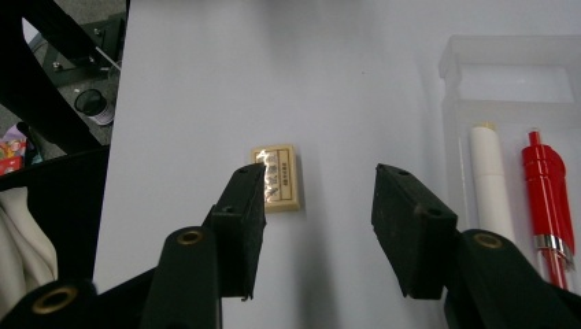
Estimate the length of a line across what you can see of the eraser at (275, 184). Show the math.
True span ≈ 3.4 cm
Edge pixels: (272, 146), (278, 212)
Span in pixels = √((278 - 272)² + (212 - 146)²) = 66 px
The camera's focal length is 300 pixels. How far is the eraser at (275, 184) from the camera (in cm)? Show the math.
Depth = focal length · true span / span in pixels = 300 · 3.4 / 66 = 15.5 cm
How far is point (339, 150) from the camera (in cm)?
16.5
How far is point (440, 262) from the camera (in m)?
0.071
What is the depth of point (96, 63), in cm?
118.6
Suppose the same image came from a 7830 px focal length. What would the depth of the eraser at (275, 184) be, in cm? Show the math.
Depth = focal length · true span / span in pixels = 7830 · 3.4 / 66 = 403.4 cm
